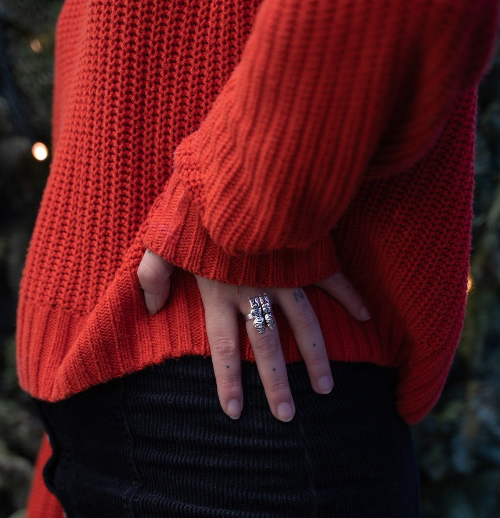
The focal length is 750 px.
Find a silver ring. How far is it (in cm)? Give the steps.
Pixel: (257, 314)
Endpoints: (253, 296), (261, 332)
Apparent size = √((261 - 253)² + (332 - 296)²) = 37 px
Physical size ≈ 2.3 cm
Depth = focal length × physical size / apparent size = 750 × 2.3 / 37 = 46.6 cm
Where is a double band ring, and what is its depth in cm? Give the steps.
Pixel: (260, 313)
Endpoints: (256, 295), (264, 330)
Apparent size = √((264 - 256)² + (330 - 295)²) = 36 px
Physical size ≈ 2.3 cm
Depth = focal length × physical size / apparent size = 750 × 2.3 / 36 = 47.9 cm
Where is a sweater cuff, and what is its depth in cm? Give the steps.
Pixel: (218, 264)
Endpoints: (148, 222), (331, 274)
Apparent size = √((331 - 148)² + (274 - 222)²) = 190 px
Physical size ≈ 11.7 cm
Depth = focal length × physical size / apparent size = 750 × 11.7 / 190 = 46.2 cm
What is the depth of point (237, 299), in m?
0.469
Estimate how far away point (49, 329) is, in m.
0.506
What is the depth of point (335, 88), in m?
0.395
